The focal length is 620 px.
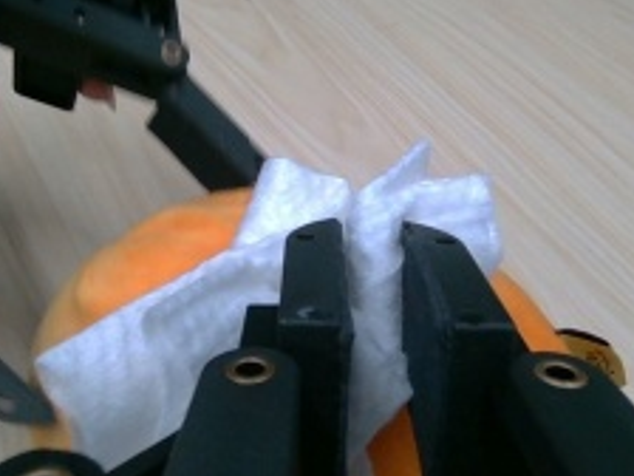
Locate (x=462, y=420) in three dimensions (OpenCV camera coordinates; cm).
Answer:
(1.7, 2.2, 7.3)

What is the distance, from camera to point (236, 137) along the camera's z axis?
0.541ft

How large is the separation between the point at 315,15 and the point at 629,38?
207 mm

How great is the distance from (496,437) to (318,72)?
0.948 ft

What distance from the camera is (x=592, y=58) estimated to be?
0.380 meters

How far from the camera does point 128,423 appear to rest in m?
0.092

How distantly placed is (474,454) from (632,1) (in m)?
0.458

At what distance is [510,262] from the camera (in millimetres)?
267

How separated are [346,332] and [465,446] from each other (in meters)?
0.020

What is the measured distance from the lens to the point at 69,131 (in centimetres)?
28.5

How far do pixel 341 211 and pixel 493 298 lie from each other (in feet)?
0.141

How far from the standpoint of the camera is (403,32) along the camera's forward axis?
1.220 feet

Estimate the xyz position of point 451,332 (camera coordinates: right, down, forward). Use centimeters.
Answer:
(1.5, 1.1, 7.1)

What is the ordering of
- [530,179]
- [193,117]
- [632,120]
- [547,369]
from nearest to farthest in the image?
[547,369]
[193,117]
[530,179]
[632,120]

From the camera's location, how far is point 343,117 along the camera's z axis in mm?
315

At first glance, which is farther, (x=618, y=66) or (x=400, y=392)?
(x=618, y=66)

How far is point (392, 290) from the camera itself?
9.9 cm

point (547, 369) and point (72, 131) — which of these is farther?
point (72, 131)

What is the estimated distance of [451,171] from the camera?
299mm

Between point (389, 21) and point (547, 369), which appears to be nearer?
point (547, 369)

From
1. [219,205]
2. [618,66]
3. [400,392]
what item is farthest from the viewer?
[618,66]

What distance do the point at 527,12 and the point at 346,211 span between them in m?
0.351

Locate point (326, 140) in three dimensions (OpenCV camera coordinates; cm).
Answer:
(0.5, -4.8, 30.2)
